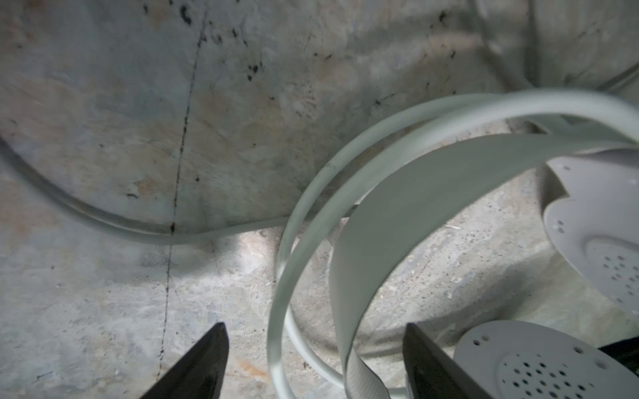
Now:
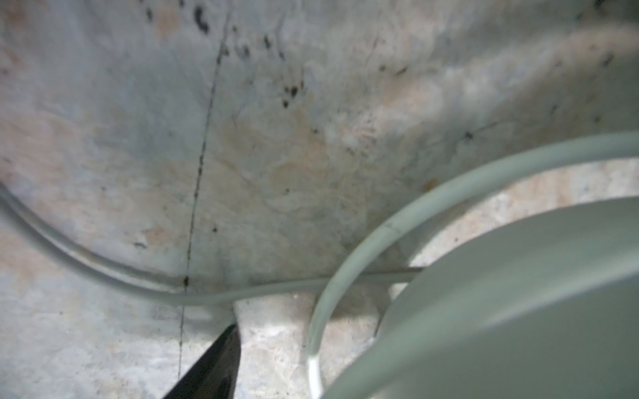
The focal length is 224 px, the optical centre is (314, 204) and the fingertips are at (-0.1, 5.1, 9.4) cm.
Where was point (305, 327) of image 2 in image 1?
[274, 263]
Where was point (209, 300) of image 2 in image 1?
[193, 239]
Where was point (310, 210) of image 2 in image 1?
[272, 160]
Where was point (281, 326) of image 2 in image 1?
[254, 264]
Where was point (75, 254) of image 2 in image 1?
[71, 205]
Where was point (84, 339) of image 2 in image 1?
[73, 293]
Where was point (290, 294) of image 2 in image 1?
[260, 233]
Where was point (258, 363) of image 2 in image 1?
[236, 302]
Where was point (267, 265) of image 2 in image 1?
[240, 208]
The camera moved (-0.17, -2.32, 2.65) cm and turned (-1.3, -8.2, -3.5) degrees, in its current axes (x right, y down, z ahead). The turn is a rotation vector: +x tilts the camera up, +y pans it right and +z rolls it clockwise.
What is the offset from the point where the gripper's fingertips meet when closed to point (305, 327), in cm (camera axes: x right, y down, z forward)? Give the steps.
Same point in image 1: (274, 263)
Lens distortion: small
Corrected for the turn = (274, 263) rotated by (1.3, 8.2, 3.5) degrees = (303, 255)
Shift in y = 255 − 327 = -72 px
Pixels from centre = 255 − 204 = 51 px
Depth = (focal length × move down − pixels from centre × move ahead) / shift = (224 × (-2.32) − 51 × 2.65) / (-72) = (-519.68 − 135.15) / (-72) = -654.83 / (-72) = 9.1 cm
Right of the camera ≈ -0.4 cm
Down from the camera ≈ 4.7 cm
From the fingertips = (right, down, depth) − fingertips = (-0.4, 4.7, 9.1) − (-0.1, 5.1, 9.4) = (-0.3, -0.4, -0.3) cm
Between the fingers? yes
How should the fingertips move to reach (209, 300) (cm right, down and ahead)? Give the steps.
Same point in image 1: (193, 239)
Lens distortion: small
Corrected for the turn = (193, 239) rotated by (1.3, 8.2, 3.5) degrees = (230, 226)
Shift in y = 226 − 300 = -74 px
Pixels from centre = 226 − 204 = 22 px
Depth = (focal length × move down − pixels from centre × move ahead) / shift = (224 × (-2.32) − 22 × 2.65) / (-74) = (-519.68 − 58.3) / (-74) = -577.98 / (-74) = 7.8 cm
Right of the camera ≈ -3.7 cm
Down from the camera ≈ 3.1 cm
From the fingertips = (right, down, depth) − fingertips = (-3.7, 3.1, 7.8) − (-0.1, 5.1, 9.4) = (-3.6, -2.0, -1.6) cm
Between the fingers? no
